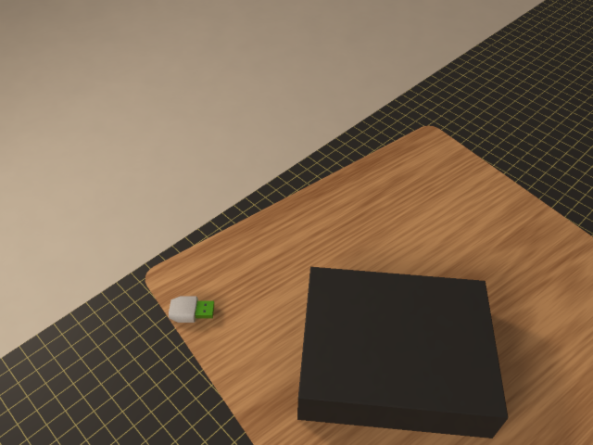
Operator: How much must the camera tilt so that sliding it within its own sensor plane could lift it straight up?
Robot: Around 49°.
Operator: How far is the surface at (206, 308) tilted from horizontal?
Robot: Around 0°.
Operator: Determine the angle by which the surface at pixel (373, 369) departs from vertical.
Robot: Around 90°.
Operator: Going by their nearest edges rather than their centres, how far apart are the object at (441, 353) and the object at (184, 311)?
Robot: Around 6 cm.
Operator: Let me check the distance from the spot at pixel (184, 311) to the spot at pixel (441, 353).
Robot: Around 17 cm.
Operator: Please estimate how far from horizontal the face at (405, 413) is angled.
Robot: Around 89°.
